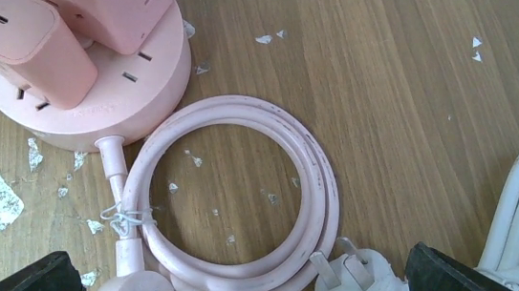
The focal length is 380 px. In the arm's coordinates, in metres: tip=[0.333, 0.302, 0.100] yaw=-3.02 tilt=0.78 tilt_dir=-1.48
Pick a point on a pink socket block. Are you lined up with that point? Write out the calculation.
Pink socket block: pixel (10, 28)
Where the gripper would land if lowered vertically: (238, 270)
Error right in the image ≈ -0.083 m
Error up in the image ≈ 0.084 m
Image right, in the arm's axes = (cos(yaw), sin(yaw)) = (cos(-3.02), sin(-3.02)) = (-0.993, -0.121)
Image up, in the arm's axes = (-sin(yaw), cos(yaw)) = (0.121, -0.993)
Move = error right * image right + error up * image up = -0.083 * (-0.993, -0.121) + 0.084 * (0.121, -0.993) = (0.093, -0.073) m
Goal = tip + move = (0.333, 0.302) + (0.093, -0.073) = (0.426, 0.229) m
Distance to move = sqrt(0.093^2 + (-0.073)^2) = 0.118 m
Lined up (within 0.02 m)? 0.118 >= 0.02, so no
